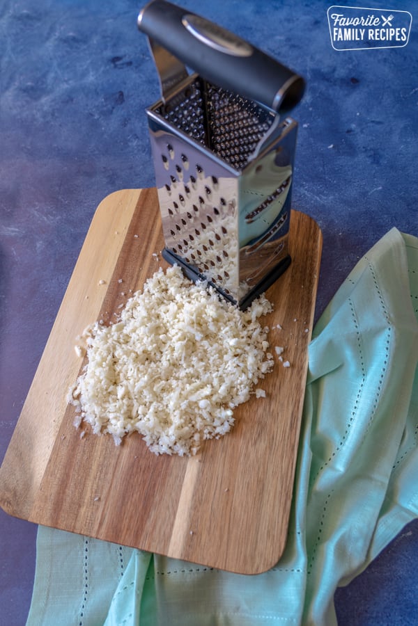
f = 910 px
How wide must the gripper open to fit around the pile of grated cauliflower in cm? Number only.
21.0
